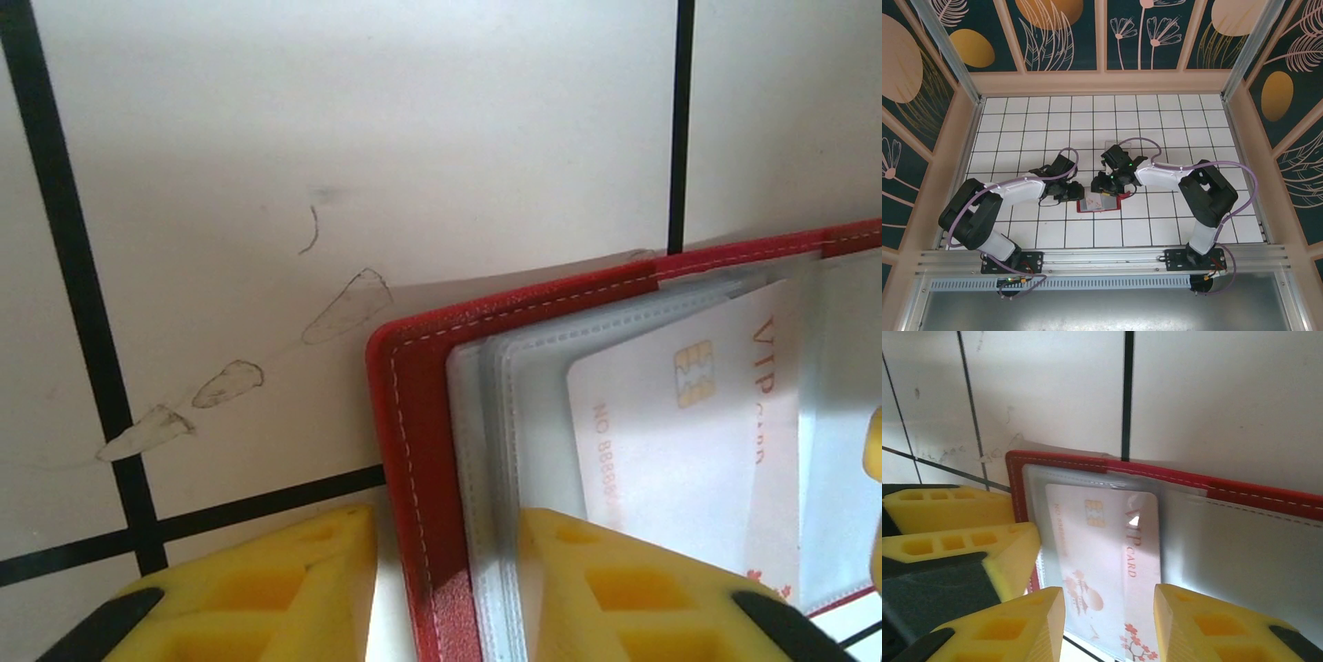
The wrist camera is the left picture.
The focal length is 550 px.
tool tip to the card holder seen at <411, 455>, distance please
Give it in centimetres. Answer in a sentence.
From the fingertips, the distance to the card holder seen at <411, 455> comes to 1.8 centimetres.
